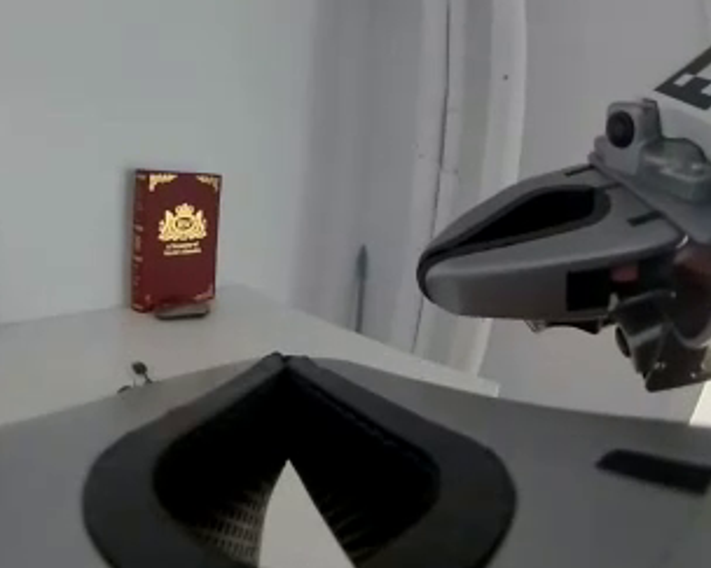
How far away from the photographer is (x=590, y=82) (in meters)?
0.81

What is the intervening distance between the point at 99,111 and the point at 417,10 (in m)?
1.05

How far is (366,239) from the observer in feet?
4.13

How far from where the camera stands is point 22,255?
43.0 cm

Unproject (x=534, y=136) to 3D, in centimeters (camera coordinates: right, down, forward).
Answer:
(51.6, -37.7, 91.2)

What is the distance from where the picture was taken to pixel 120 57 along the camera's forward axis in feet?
1.46

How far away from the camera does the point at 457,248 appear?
15.8cm

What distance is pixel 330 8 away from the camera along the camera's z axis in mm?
859

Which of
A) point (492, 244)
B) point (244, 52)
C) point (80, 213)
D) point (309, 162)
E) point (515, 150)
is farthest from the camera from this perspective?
point (309, 162)

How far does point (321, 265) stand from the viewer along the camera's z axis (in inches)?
45.43

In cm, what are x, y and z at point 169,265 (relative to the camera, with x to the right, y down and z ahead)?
(-35.5, -2.2, 62.8)

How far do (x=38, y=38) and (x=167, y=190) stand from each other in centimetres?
35.8

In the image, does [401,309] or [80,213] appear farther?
[401,309]

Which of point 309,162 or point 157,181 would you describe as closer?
point 157,181

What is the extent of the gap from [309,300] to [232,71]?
732 millimetres

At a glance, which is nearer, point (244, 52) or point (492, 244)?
point (492, 244)

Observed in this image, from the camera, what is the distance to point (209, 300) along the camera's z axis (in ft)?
2.39

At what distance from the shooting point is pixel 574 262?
12.6 cm

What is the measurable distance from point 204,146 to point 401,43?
0.80 metres

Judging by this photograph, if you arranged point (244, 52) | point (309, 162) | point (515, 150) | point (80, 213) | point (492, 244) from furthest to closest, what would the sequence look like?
point (309, 162) > point (515, 150) > point (244, 52) > point (80, 213) > point (492, 244)

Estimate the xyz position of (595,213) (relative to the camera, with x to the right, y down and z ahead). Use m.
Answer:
(0.107, -0.025, 0.148)

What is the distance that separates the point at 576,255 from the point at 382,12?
4.188 ft

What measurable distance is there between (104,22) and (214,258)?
0.52m
